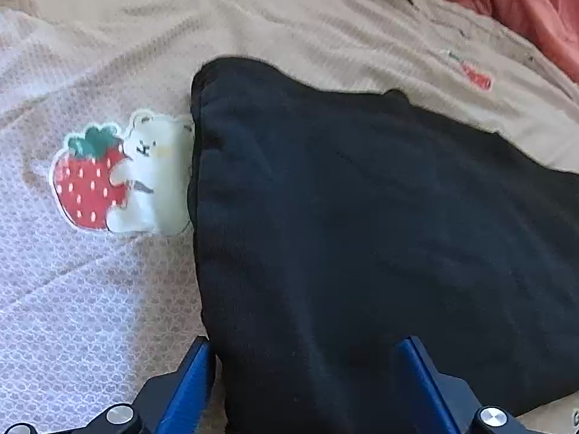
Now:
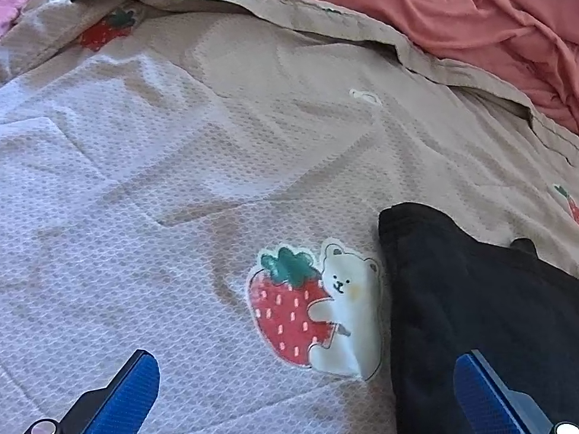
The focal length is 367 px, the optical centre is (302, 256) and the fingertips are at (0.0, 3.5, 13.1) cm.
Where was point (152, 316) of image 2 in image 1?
out of view
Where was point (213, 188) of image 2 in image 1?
[29, 93]
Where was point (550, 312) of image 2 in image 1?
[430, 154]
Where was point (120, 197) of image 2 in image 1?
out of view
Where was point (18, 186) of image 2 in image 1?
out of view
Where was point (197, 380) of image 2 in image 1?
[0, 261]
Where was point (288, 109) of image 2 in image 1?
[114, 17]
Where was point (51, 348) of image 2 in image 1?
out of view
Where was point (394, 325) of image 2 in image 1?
[193, 165]
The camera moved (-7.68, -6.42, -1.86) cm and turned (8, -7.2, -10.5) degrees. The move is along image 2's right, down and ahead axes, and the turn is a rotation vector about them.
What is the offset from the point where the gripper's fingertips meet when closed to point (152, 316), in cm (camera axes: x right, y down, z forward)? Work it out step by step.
Same point in image 1: out of view, so can't triangulate
Estimated depth ≈ 17.6 cm
Right of the camera ≈ -7.7 cm
Down from the camera ≈ 3.1 cm
Offset = (right, down, depth) - fingertips = (-7.7, 3.1, 17.6) - (0.0, 3.5, 13.1) = (-7.7, -0.4, 4.5) cm
Between the fingers? no
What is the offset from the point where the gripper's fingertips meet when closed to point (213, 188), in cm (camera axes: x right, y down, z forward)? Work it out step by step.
Same point in image 1: (29, 93)
Lens distortion: too large to triangulate
Estimated depth ≈ 22.2 cm
Right of the camera ≈ -5.6 cm
Down from the camera ≈ -4.3 cm
Offset = (right, down, depth) - fingertips = (-5.6, -4.3, 22.2) - (0.0, 3.5, 13.1) = (-5.6, -7.8, 9.1) cm
Between the fingers? no
